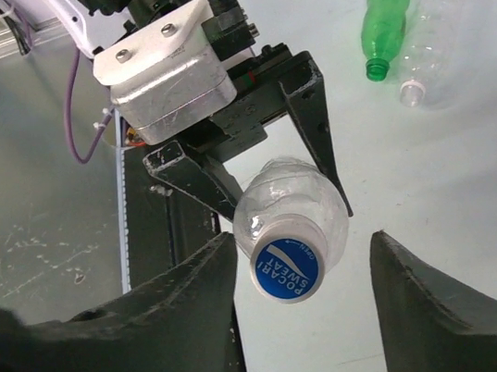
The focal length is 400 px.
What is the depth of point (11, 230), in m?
0.561
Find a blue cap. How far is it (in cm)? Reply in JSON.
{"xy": [286, 268], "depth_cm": 15.3}
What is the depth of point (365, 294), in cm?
44.2
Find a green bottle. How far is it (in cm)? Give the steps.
Position in the image: (384, 24)
Opposite edges: (363, 25), (404, 31)
Apparent span = sqrt((404 - 363)^2 + (31 - 25)^2) = 41 px
Physical span ≈ 5.7 cm
Depth = focal length * physical span / apparent span = 400 * 5.7 / 41 = 55.6 cm
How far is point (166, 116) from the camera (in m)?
0.150
